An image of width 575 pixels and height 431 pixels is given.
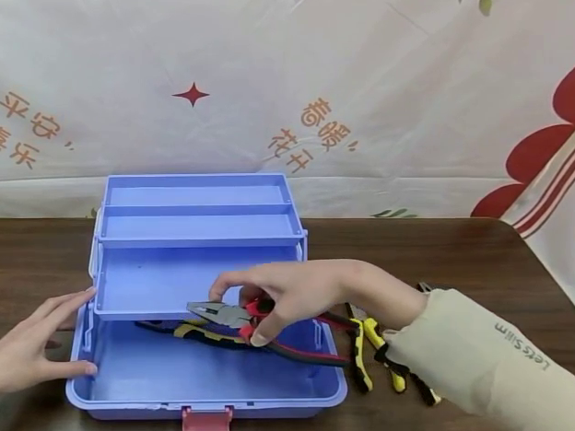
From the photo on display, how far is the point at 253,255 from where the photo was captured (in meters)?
0.548

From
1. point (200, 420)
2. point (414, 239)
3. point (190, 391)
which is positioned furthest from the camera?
point (414, 239)

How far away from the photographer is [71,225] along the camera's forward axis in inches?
25.10

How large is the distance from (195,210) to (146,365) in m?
0.215

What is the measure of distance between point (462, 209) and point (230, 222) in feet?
1.337

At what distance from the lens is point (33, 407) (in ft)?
1.369

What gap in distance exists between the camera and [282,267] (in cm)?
38.7

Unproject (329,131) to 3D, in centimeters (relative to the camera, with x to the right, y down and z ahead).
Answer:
(5.2, -12.3, 62.2)

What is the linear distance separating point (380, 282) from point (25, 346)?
1.017 feet

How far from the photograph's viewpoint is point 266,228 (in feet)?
1.761

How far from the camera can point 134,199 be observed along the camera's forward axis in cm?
52.6

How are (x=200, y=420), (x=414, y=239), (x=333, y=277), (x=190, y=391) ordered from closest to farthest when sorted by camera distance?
(x=333, y=277) < (x=200, y=420) < (x=190, y=391) < (x=414, y=239)

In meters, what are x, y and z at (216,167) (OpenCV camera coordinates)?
(-0.099, -0.076, 0.617)

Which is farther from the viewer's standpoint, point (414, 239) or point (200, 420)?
point (414, 239)

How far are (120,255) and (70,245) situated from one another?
0.527 feet

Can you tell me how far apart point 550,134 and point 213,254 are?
48.1 cm

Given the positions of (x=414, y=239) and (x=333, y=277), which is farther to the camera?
(x=414, y=239)

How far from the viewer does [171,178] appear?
56.0 centimetres

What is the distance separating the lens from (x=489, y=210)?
792mm

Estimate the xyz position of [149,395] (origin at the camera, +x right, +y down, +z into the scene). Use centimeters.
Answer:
(-14.8, 22.0, 45.2)

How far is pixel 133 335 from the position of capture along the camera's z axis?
49.9 centimetres

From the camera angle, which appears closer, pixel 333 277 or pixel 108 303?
pixel 333 277

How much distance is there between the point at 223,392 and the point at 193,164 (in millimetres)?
334
